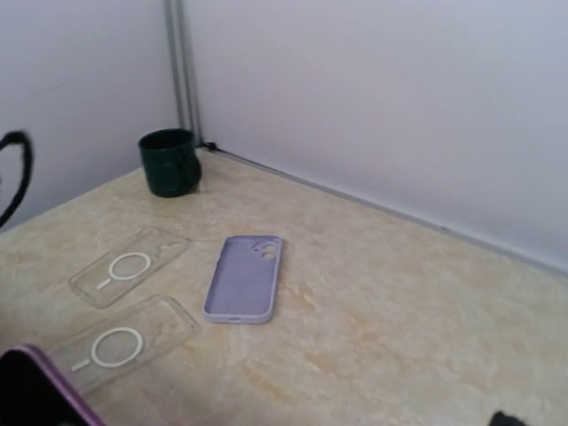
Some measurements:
the green cup located at (172, 168) aperture needed (millimetres)	83
farther from lens, the green cup located at (172, 168) or the lilac phone case located at (241, 295)	green cup
